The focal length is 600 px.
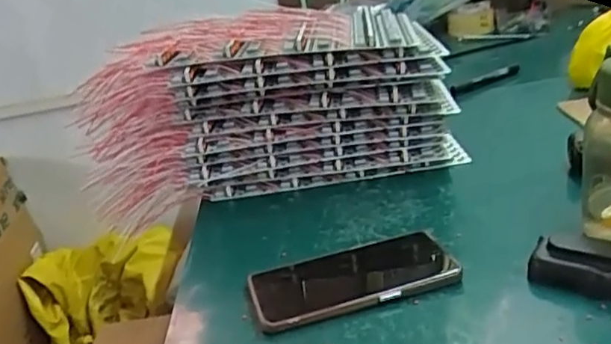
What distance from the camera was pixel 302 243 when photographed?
0.56m

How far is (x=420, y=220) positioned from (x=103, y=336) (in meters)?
0.53

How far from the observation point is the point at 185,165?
65.7 centimetres

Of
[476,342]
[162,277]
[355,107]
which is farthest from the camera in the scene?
[162,277]

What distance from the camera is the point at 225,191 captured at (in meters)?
0.67

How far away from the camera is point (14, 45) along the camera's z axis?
118.7 cm

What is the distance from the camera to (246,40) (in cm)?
63.7

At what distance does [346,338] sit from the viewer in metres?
0.42

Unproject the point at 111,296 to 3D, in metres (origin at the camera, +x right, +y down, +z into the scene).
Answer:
(-0.464, 0.298, 1.446)

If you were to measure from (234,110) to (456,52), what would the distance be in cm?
45.5

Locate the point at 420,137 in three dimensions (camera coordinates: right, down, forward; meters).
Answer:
(0.125, -0.037, 0.639)

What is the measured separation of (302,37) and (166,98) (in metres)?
0.17

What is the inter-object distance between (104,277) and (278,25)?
99.5cm

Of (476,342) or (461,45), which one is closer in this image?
(476,342)

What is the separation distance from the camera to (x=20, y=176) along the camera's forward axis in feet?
5.25

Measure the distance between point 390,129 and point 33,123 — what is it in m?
0.88

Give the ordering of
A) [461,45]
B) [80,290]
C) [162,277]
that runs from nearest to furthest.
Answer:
[461,45]
[162,277]
[80,290]

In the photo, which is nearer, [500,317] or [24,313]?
[500,317]

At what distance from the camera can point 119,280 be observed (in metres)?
1.42

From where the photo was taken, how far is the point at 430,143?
2.105 feet

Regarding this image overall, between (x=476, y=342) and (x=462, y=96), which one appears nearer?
(x=476, y=342)

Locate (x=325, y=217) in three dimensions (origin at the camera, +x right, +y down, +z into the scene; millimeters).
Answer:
(20, 45, 602)

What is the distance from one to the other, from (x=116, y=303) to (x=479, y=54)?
1.01 meters
